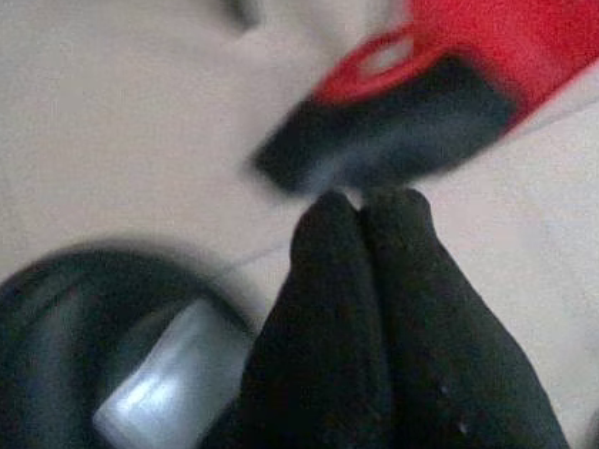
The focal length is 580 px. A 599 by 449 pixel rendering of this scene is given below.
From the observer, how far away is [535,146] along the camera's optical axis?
0.684 metres

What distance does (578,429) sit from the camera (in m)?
0.634

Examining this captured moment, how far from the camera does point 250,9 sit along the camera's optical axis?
0.699 m

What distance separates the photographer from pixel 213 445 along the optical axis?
642 millimetres

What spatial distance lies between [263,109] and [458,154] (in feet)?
0.798

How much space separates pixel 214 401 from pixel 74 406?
0.143 m

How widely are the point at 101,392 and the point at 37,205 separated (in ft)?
0.792

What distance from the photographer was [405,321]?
0.066 m

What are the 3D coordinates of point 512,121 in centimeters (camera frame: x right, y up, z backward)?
(25.2, 12.1, -67.3)

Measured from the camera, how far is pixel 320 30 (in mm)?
722

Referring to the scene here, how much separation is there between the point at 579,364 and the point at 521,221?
0.551ft

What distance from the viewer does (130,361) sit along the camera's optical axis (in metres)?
0.655

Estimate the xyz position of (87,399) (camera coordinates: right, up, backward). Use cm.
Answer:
(-21.8, -18.0, -61.7)

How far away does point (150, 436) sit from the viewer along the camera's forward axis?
0.647m

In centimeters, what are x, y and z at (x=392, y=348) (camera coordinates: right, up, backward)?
(1.0, -1.3, -6.4)

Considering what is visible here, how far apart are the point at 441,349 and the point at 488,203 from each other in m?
0.651

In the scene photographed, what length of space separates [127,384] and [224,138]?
30.0cm

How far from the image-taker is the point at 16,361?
484 mm
